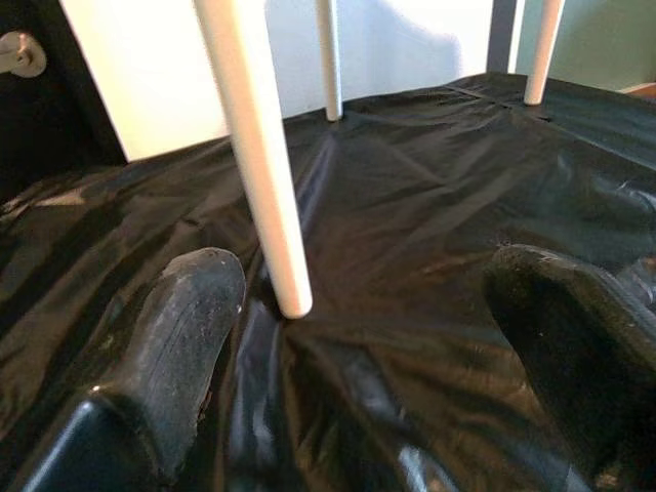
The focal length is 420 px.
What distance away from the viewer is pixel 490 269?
0.319 ft

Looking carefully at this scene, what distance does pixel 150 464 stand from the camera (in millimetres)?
63

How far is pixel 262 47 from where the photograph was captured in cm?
23.4

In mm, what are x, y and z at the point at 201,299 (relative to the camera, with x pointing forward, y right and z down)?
(77, -24, 9)

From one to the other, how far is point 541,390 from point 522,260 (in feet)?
0.083

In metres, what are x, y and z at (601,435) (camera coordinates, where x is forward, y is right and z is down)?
(0.066, 0.042, 0.029)

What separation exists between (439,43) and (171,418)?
3.311ft

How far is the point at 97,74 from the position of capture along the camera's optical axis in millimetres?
721

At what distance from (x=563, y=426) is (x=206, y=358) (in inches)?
2.57

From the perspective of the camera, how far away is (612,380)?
63mm

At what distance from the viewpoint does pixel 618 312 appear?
64mm

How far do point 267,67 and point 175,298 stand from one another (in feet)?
0.671

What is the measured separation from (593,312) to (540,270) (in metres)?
0.014

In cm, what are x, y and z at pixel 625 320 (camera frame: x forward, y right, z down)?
(6.3, 4.4, 1.1)

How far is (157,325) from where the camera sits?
65 millimetres

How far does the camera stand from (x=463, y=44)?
0.940 meters

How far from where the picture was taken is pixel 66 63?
2.375 ft

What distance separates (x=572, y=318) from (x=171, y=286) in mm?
69
